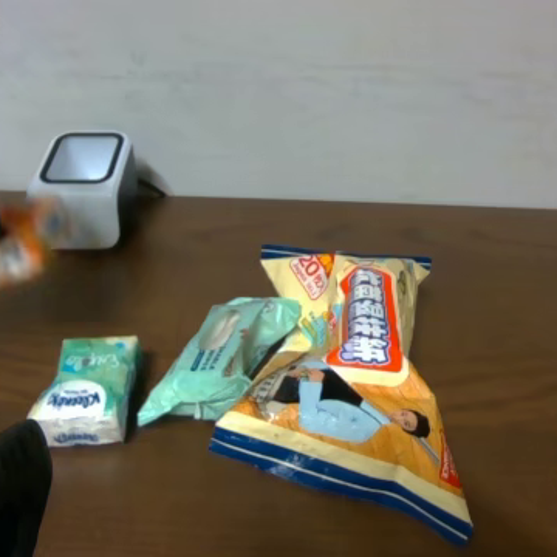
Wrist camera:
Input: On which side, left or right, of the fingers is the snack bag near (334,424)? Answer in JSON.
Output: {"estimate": "right"}
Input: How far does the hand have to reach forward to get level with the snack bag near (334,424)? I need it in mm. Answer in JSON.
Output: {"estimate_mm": 137}
